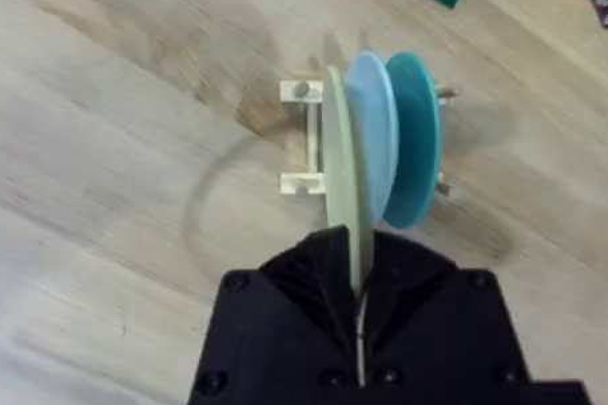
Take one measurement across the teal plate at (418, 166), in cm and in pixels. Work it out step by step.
Actual size ≈ 10.2 cm
Edge pixels: (411, 226), (414, 54)
Size in the image = √((414 − 411)² + (226 − 54)²) = 172 px
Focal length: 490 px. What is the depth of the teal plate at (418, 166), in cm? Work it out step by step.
Distance = focal length × actual size / size in the image = 490 × 10.2 / 172 = 29.1 cm
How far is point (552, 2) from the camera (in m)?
0.391
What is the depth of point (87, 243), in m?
0.361
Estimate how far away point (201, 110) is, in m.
0.359
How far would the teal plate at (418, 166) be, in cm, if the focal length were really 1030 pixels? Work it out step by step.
Distance = focal length × actual size / size in the image = 1030 × 10.2 / 172 = 61.1 cm
